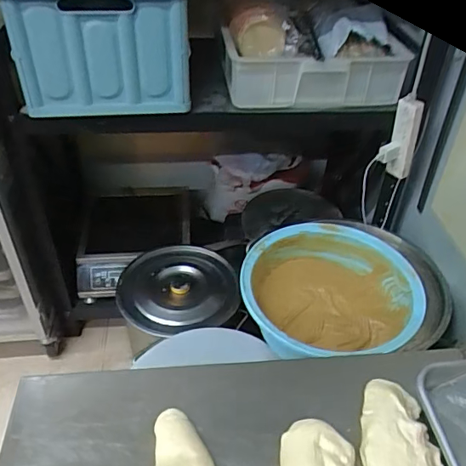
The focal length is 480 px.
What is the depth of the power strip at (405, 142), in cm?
112.1
